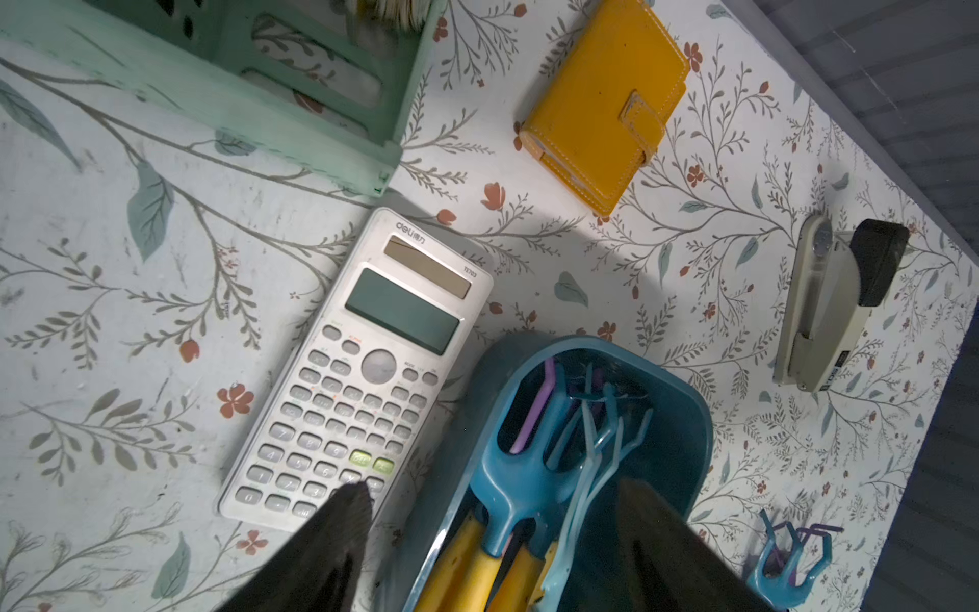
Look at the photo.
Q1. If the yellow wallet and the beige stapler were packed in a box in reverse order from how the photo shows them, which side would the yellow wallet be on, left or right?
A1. Right.

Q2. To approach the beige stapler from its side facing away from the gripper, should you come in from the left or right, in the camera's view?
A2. Right.

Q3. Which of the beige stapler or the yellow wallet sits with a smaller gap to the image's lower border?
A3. The beige stapler.

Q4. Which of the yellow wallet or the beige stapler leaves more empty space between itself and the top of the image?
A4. The beige stapler.

